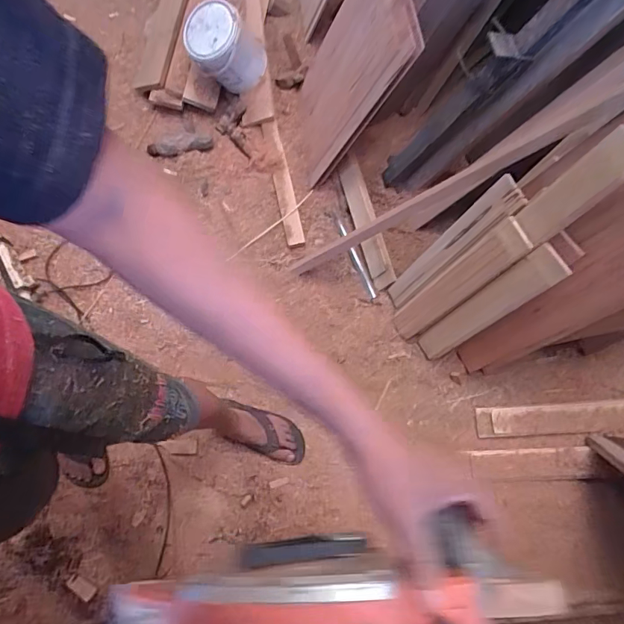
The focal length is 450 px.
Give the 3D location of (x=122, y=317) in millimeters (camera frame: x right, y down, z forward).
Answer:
(-566, 17, 1350)

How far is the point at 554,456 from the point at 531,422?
10.7 cm

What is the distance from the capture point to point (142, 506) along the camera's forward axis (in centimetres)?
124.2

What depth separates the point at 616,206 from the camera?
830 millimetres

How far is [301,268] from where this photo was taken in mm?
1369

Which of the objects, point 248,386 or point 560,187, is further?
point 248,386

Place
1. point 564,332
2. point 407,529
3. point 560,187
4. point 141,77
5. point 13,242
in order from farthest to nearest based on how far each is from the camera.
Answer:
point 141,77, point 13,242, point 564,332, point 560,187, point 407,529

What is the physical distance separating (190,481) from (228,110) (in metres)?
1.24

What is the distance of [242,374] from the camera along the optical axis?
4.297 ft

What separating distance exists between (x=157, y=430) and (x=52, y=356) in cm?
27.0

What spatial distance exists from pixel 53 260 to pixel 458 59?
4.828ft

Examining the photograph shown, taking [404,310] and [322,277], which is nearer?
[404,310]

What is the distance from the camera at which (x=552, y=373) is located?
1.30 meters

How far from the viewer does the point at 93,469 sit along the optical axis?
121.9cm

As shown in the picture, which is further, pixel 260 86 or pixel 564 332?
pixel 260 86

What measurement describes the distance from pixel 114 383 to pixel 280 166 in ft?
3.47

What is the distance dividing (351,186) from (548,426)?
0.94 meters

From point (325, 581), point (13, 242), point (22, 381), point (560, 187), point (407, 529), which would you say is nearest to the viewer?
point (325, 581)

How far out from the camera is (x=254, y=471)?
1.25 m

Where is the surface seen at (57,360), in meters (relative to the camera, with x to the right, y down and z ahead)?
(-0.280, 0.053, 0.495)

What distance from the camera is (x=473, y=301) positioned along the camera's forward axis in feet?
3.52

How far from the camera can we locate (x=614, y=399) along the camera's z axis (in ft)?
4.11

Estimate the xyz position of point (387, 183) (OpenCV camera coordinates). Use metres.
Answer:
(0.249, -0.427, 1.495)
